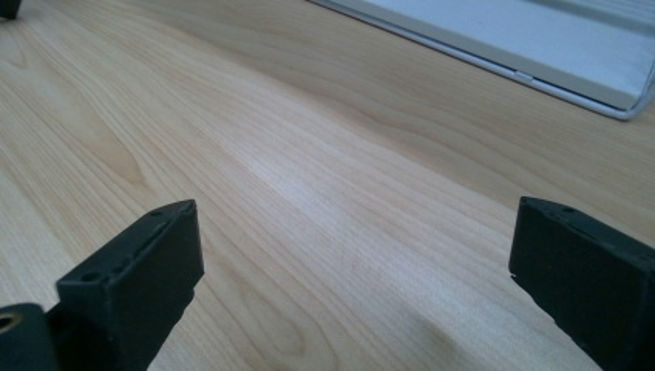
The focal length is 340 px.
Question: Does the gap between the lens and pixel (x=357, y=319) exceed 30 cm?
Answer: no

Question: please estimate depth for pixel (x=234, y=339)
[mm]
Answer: Somewhere near 114 mm.

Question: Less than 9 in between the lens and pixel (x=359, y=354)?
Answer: yes

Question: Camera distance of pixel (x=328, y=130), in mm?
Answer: Depth: 177 mm.

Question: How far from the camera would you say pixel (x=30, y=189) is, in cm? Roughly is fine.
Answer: 15 cm.

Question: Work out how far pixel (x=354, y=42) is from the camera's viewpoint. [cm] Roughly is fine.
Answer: About 23 cm from the camera.

